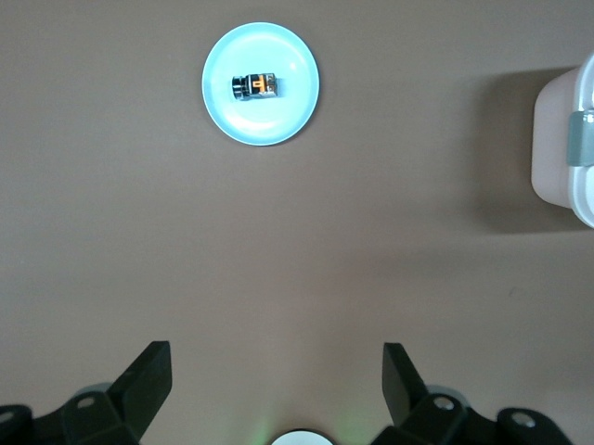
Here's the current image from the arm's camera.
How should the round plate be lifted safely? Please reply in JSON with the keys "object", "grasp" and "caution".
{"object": "round light blue plate", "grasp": "hold it by the rim", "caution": "keep it level so that nothing slides off"}
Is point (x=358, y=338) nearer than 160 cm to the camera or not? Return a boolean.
True
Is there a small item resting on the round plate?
Yes, a small item is resting on the plate.
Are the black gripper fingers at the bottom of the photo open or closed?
Open
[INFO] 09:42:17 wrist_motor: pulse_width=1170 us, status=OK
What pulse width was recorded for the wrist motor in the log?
1170 us
